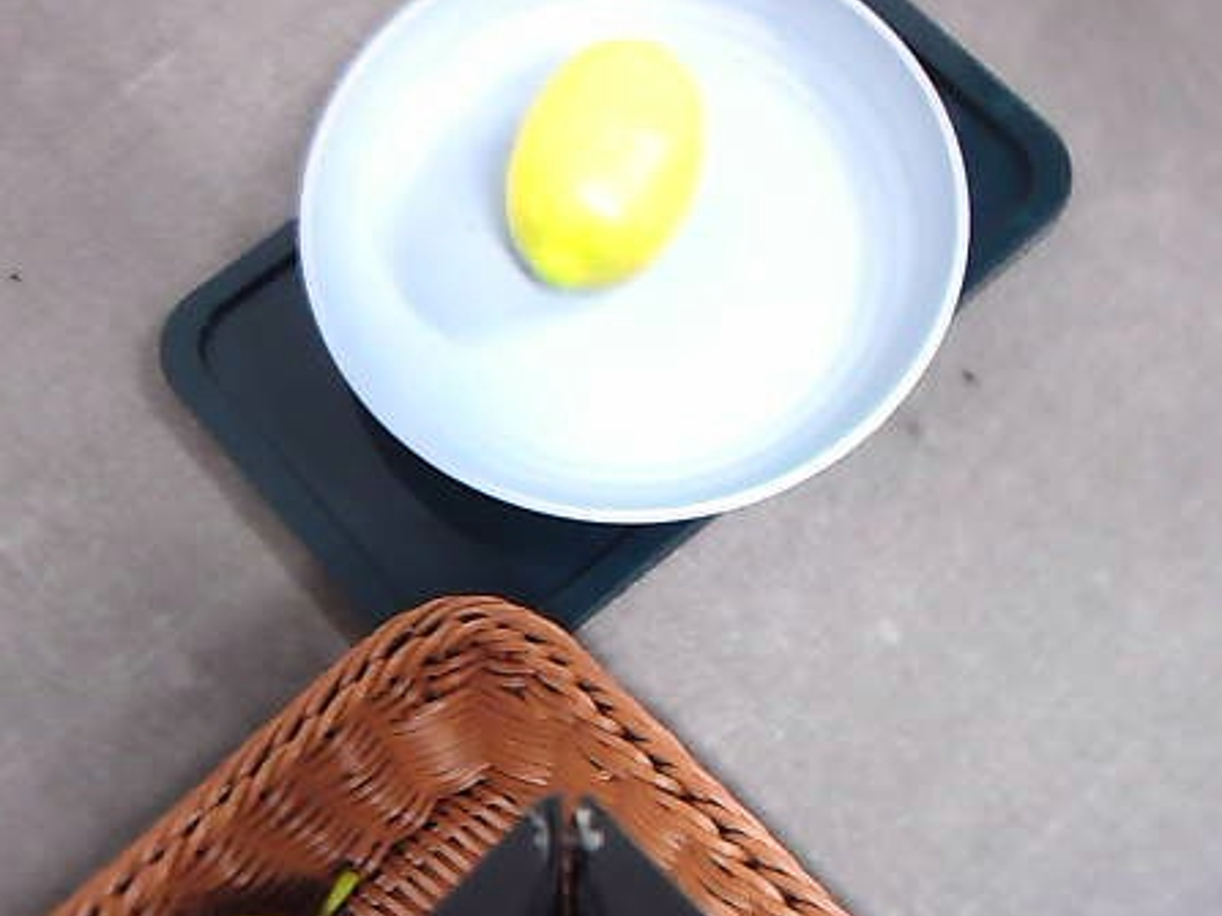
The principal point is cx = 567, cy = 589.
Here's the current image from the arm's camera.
Identify the lemon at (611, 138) and give its position relative to the camera as x, y, z in m, using the axes x right, y down, z forward. Answer: (0.012, -0.127, 0.349)
